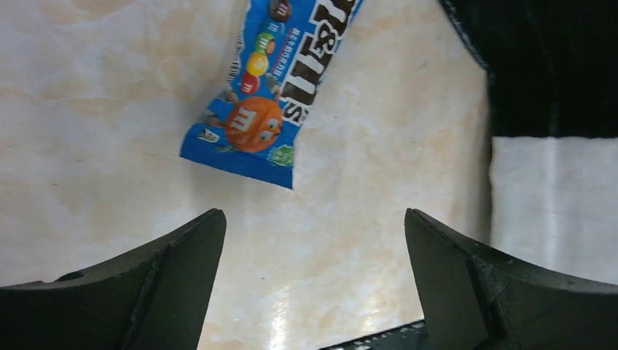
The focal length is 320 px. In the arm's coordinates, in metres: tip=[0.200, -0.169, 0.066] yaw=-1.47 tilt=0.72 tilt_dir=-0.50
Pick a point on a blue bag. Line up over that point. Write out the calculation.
Blue bag: pixel (239, 138)
Spot straight below the gripper: (283, 190)
Gap right in the picture ≈ -0.024 m
Gap up in the picture ≈ 0.033 m
Picture right, in the arm's axes = (cos(yaw), sin(yaw)) = (cos(-1.47), sin(-1.47)) = (0.101, -0.995)
Picture up, in the arm's axes = (-sin(yaw), cos(yaw)) = (0.995, 0.101)
Move = gap right × picture right + gap up × picture up = -0.024 × (0.101, -0.995) + 0.033 × (0.995, 0.101) = (0.030, 0.027) m
Target = tip + move = (0.200, -0.169) + (0.030, 0.027) = (0.230, -0.142) m
Distance to move = √(0.030² + 0.027²) = 0.040 m
Lined up to begin with (within 0.02 m)? 0.040 ≥ 0.02, so no
